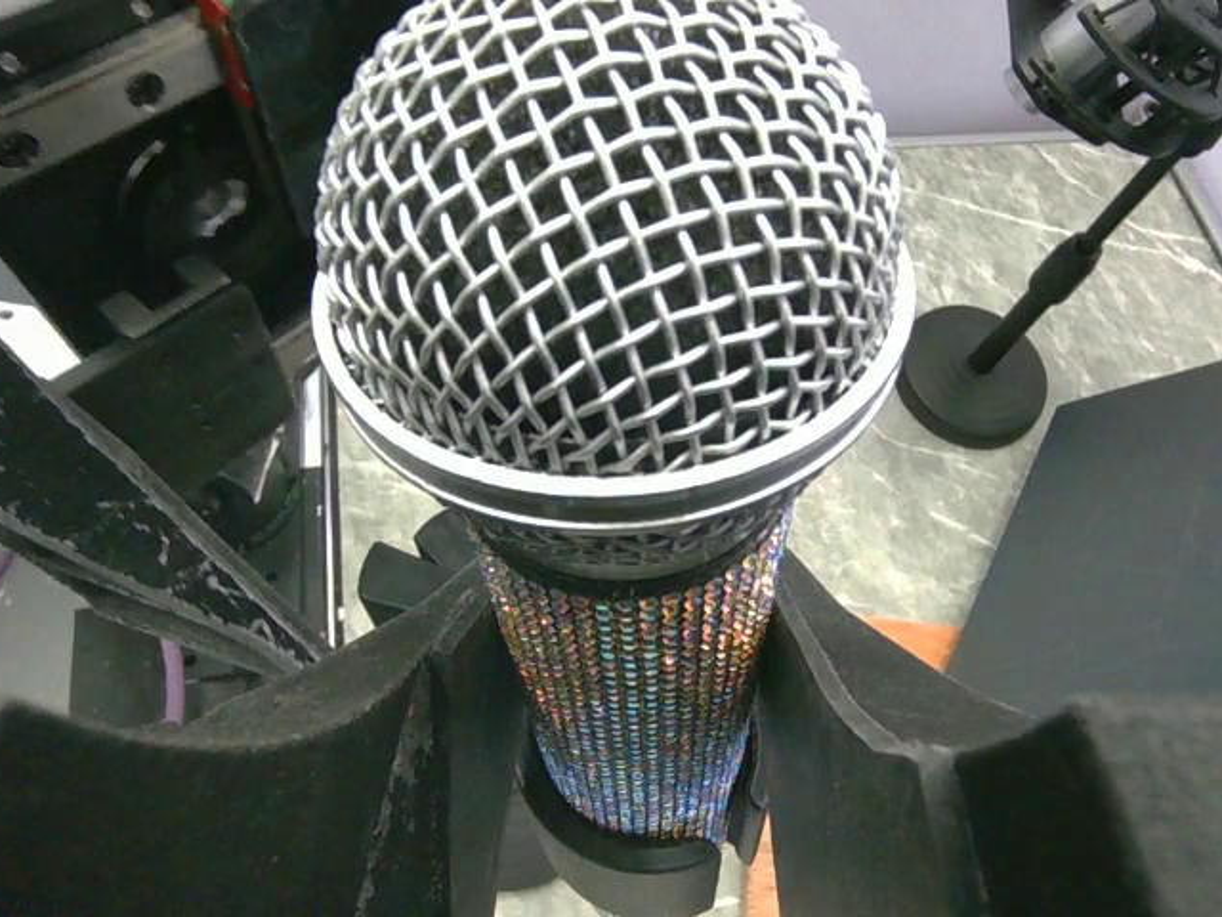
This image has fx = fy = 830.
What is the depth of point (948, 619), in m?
0.51
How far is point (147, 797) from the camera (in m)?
0.05
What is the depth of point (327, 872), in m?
0.06
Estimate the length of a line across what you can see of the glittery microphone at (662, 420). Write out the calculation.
Actual size ≈ 4.7 cm
Edge pixels: (352, 420), (867, 420)
Size in the image = 867 - 352 = 515 px
